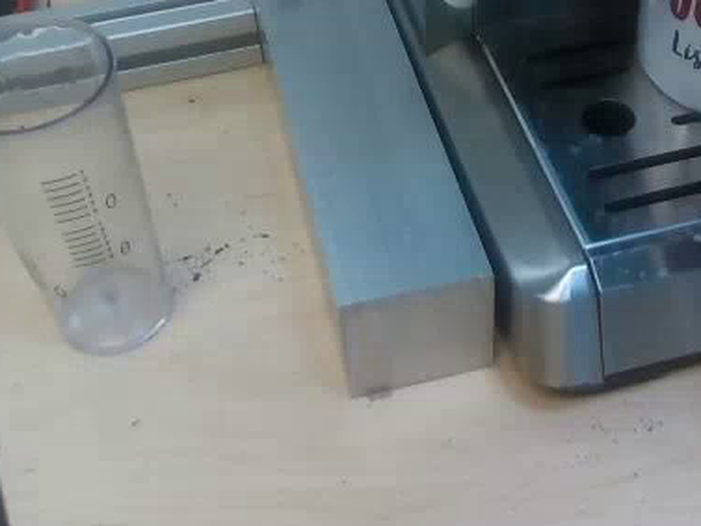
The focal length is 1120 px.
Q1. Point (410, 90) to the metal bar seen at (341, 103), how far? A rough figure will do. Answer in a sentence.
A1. They're about 25 mm apart.

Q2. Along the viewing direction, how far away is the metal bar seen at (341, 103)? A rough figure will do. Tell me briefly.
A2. Around 405 mm.

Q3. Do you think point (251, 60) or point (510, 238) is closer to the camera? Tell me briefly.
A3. Point (510, 238), I think.

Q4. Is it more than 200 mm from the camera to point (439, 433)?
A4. Yes

